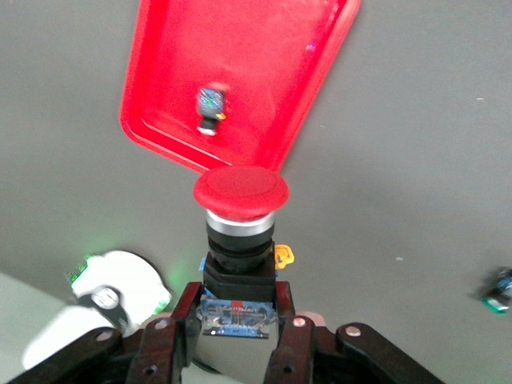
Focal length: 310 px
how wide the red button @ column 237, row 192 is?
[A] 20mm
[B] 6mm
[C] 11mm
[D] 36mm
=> D
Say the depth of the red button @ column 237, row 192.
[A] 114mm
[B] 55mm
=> A
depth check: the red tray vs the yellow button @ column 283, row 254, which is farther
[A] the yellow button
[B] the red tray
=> B
